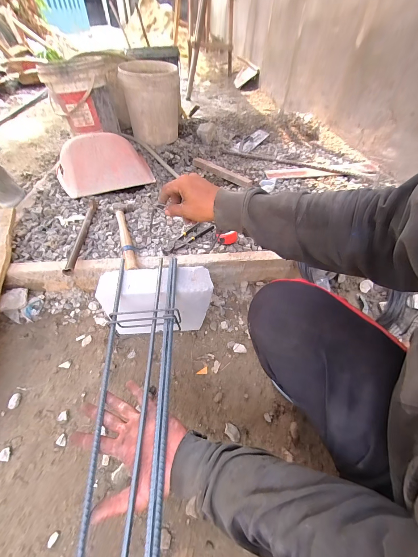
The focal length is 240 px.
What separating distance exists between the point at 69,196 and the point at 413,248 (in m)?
1.21

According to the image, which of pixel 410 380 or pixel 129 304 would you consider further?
pixel 129 304

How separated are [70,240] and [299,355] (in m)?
0.82

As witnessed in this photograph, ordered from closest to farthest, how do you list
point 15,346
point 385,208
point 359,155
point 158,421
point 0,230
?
point 385,208 < point 158,421 < point 15,346 < point 0,230 < point 359,155

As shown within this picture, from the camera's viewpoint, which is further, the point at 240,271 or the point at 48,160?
the point at 48,160

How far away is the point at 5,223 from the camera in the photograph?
30.96 inches

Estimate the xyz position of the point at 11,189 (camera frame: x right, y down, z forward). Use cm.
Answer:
(-94.4, -42.7, 113.9)

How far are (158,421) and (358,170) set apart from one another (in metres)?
1.48

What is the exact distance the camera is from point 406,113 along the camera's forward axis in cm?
110.1

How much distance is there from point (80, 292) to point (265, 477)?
0.72 metres

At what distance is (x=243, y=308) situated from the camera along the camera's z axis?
768mm

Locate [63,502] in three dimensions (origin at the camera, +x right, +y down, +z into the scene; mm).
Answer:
(-283, 435, 463)

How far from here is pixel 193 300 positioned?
58.1 centimetres

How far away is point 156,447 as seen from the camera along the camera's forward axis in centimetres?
33.9

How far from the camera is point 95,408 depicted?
14.96 inches

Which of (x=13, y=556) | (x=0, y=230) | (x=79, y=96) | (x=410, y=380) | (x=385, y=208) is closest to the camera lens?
(x=410, y=380)

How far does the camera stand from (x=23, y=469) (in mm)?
495

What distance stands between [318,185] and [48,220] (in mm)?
1214

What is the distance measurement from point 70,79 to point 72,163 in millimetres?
424

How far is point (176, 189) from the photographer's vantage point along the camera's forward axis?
0.42 metres

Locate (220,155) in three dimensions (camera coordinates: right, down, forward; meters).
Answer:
(0.073, -0.764, 1.476)

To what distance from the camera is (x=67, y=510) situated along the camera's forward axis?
17.90 inches

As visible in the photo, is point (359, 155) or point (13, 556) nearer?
point (13, 556)
